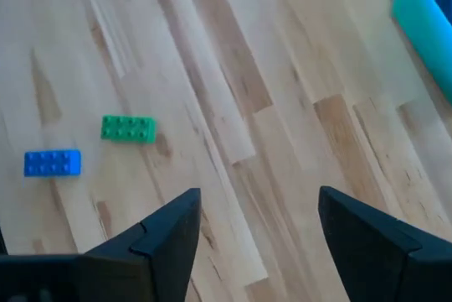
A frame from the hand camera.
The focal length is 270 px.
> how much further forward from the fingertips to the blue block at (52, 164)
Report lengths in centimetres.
21.8 centimetres
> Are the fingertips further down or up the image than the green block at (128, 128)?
down
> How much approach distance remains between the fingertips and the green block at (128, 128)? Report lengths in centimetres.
23.4 centimetres
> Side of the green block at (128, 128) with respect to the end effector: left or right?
left
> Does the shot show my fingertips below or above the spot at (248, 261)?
above
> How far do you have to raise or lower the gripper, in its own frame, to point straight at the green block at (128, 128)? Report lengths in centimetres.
3.7 centimetres down
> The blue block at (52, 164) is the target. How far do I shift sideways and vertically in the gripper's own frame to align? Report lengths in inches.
9.7 inches to the left, then 3.1 inches down
